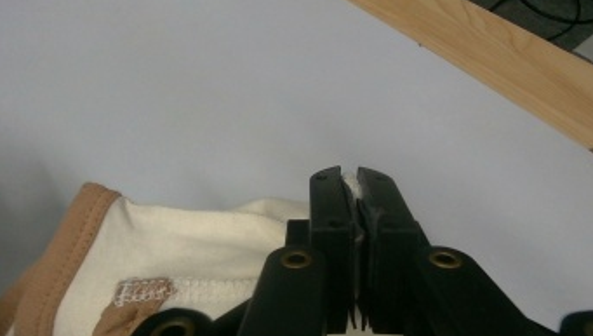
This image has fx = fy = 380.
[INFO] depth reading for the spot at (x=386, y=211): 85 mm
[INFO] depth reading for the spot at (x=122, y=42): 297 mm
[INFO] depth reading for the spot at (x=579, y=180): 204 mm
